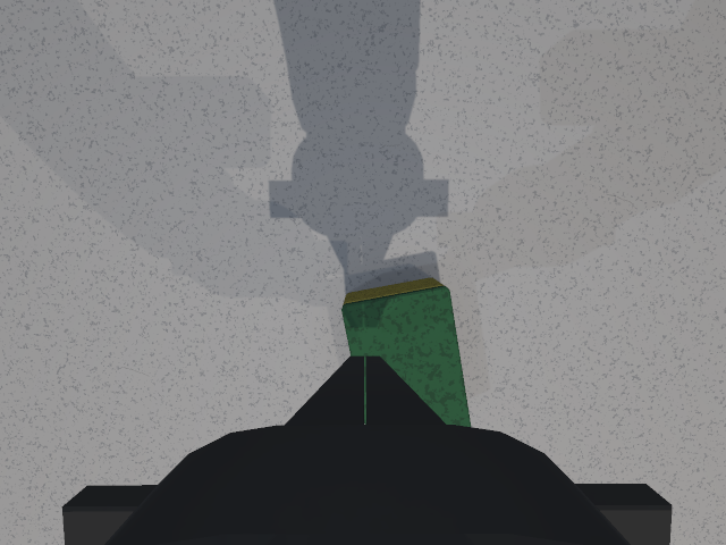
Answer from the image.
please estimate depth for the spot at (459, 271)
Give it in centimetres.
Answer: 21.3 cm.
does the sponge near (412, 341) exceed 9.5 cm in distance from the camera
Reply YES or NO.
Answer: YES.
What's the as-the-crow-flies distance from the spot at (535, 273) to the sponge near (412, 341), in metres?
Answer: 0.103 m.
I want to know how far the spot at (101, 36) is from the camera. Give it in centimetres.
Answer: 19.6 cm.
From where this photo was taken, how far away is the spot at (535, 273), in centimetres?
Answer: 21.3 cm.
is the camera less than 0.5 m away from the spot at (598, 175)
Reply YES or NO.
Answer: YES.
